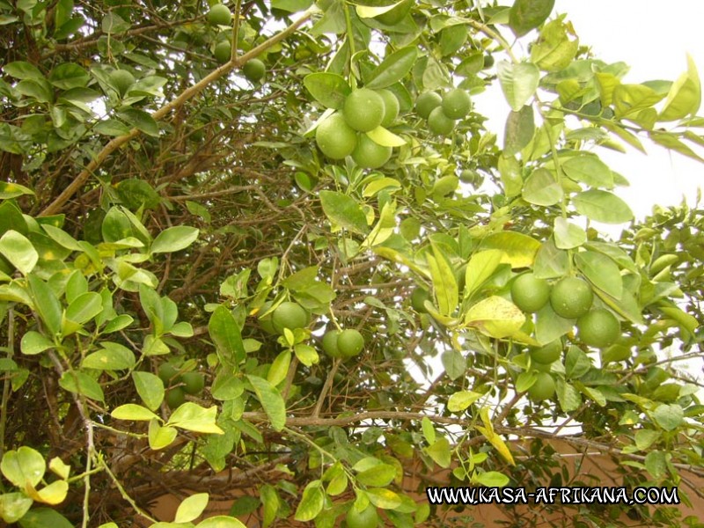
the brown branch seen at (167, 111) distance from lens	134.0 cm
estimated depth of the green leaf seen at (443, 282)	97.1 cm
estimated 3D distance, the brown branch seen at (167, 111) to the unripe citrus fruit seen at (335, 137)	44.9 cm
depth of point (440, 124)	131.2 cm
foreground pick, the unripe citrus fruit seen at (335, 137) vs point (693, 95)	point (693, 95)
the cluster of green fruit seen at (568, 306) camera depth	98.2 cm
